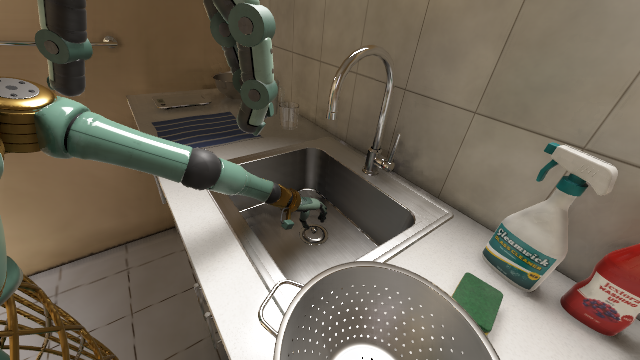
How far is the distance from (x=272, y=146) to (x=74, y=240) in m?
1.369

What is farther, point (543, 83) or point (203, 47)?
point (203, 47)

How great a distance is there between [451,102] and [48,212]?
1834 millimetres

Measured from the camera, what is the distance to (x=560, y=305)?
478mm

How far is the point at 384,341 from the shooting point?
372mm

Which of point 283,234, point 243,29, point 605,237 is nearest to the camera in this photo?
point 243,29

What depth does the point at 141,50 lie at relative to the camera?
118.9 cm

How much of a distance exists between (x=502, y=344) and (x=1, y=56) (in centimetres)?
173.5

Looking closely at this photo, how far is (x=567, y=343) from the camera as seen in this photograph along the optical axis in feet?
1.379

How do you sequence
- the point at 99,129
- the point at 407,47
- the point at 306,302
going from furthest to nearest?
the point at 407,47 > the point at 99,129 > the point at 306,302

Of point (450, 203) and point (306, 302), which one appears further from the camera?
point (450, 203)

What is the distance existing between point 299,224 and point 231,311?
433 mm

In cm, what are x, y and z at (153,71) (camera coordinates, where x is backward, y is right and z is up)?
(-125.5, -81.3, 53.0)

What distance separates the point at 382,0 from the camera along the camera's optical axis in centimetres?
70.2

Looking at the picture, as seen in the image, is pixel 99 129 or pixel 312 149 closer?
pixel 99 129

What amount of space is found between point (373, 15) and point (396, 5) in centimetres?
8.0

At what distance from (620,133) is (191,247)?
78.6cm

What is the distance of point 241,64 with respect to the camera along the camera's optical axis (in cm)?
10.0

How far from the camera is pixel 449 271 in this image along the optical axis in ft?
1.706

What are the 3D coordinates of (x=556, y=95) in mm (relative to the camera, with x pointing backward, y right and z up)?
(-474, 436, 156)

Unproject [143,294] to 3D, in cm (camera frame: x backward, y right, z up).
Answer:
(-134.8, -92.6, -60.1)

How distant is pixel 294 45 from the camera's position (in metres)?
1.078

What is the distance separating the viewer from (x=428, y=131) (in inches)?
27.46
